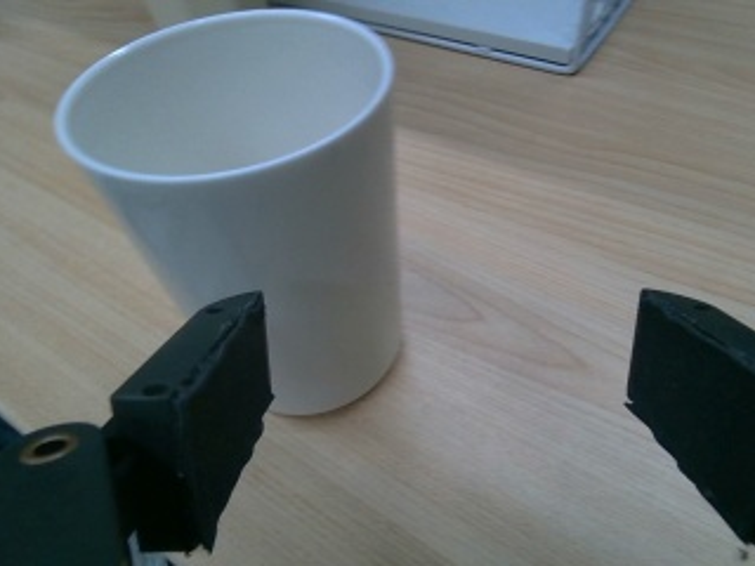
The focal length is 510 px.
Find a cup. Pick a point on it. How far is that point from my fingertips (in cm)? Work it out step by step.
Where the fingertips would meet: pixel (445, 312), depth ≈ 11.2 cm
Cup: pixel (222, 123), depth ≈ 15.1 cm
Ahead = object depth - fingertip depth = 15.1 - 11.2 = 3.9 cm
Right of the fingertips ≈ -6.3 cm
Down from the fingertips ≈ -5.4 cm
Straight-line distance = √(ahead² + right² + down²) = √(3.9² + (-6.3)² + (-5.4)²) = 9.2 cm
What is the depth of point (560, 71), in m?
0.30
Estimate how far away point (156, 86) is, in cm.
13.3
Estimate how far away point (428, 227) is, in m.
0.23
